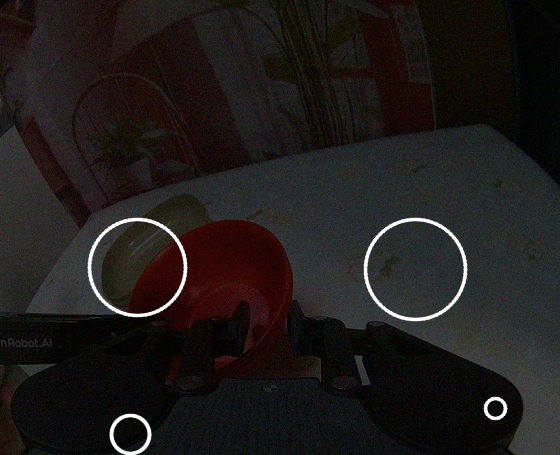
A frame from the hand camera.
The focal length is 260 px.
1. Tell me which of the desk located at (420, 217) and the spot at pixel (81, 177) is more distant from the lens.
the spot at pixel (81, 177)
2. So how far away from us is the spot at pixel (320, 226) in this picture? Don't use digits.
twenty-seven centimetres
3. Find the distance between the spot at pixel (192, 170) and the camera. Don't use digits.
sixty-two centimetres
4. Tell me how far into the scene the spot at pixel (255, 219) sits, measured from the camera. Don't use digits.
thirty-three centimetres
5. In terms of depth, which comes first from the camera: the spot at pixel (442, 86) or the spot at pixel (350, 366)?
the spot at pixel (350, 366)
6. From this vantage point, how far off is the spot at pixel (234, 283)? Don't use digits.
nineteen centimetres
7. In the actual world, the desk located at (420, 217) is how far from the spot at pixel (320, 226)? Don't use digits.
eleven centimetres
